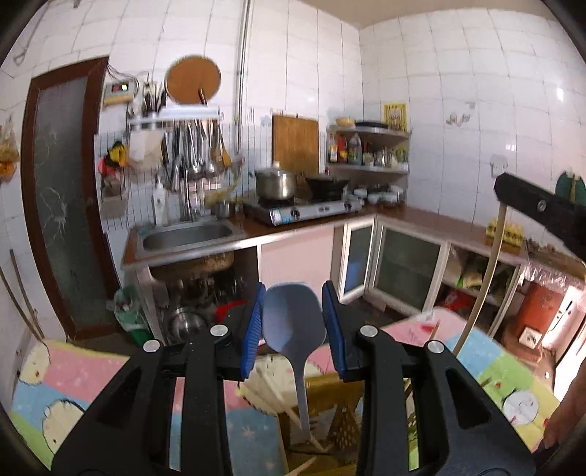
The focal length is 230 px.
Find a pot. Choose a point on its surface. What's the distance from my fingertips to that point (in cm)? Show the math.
Where the fingertips would meet: at (292, 292), depth: about 13.1 cm
Pot: at (275, 184), depth: about 122.0 cm
Ahead = object depth - fingertip depth = 122.0 - 13.1 = 108.9 cm
Right of the fingertips: about -9.5 cm
Down from the fingertips: about -30.3 cm
Straight-line distance = sqrt(ahead^2 + right^2 + down^2) = sqrt(108.9^2 + (-9.5)^2 + (-30.3)^2) = 113.4 cm
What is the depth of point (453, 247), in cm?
111.5
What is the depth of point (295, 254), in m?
1.248
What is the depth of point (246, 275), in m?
1.202
